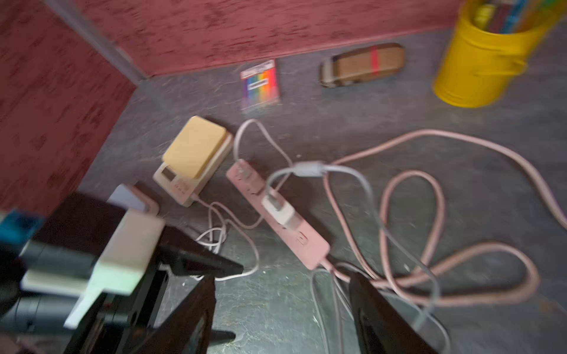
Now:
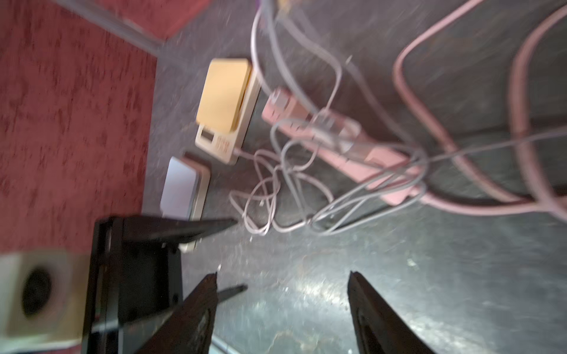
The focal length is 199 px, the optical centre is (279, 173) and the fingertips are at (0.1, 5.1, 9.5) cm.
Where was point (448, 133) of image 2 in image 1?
[348, 226]
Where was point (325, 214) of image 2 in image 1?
[259, 270]
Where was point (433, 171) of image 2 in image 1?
[337, 249]
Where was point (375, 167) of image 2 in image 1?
[300, 238]
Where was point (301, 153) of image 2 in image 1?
[249, 214]
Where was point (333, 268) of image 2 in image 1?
[255, 320]
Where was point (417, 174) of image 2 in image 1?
[327, 249]
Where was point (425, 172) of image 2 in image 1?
[332, 249]
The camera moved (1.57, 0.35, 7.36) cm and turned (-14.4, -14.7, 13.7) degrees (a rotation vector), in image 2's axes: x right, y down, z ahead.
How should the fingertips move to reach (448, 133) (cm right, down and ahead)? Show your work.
Same point in image 1: (348, 226)
Lens distortion: small
Corrected for the turn = (348, 226) rotated by (14.4, 14.7, -13.7) degrees = (415, 152)
Disparity in x = 415 - 448 = -33 px
Pixels from centre = 415 - 279 = 136 px
Depth = (focal length * move right - pixels from centre * move ahead) / disparity = (199 * 1.57 - 136 * 7.36) / (-33) = (312.43 - 1000.96) / (-33) = -688.53 / (-33) = 20.9 cm
Right of the camera ≈ 17.8 cm
Down from the camera ≈ -3.9 cm
Offset = (right, down, depth) - fingertips = (17.8, -3.9, 20.9) - (0.1, 5.1, 9.5) = (17.7, -9.0, 11.4) cm
Between the fingers? no
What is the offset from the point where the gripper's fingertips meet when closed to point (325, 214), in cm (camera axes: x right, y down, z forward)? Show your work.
Same point in image 1: (259, 270)
Lens distortion: small
Corrected for the turn = (259, 270) rotated by (14.4, 14.7, -13.7) degrees = (326, 211)
Disparity in y = 211 - 214 = -3 px, too small to triangulate
Depth by eye ≈ 26.1 cm
Right of the camera ≈ 6.0 cm
Down from the camera ≈ 5.0 cm
Offset = (right, down, depth) - fingertips = (6.0, 5.0, 26.1) - (0.1, 5.1, 9.5) = (5.9, -0.1, 16.6) cm
Between the fingers? no
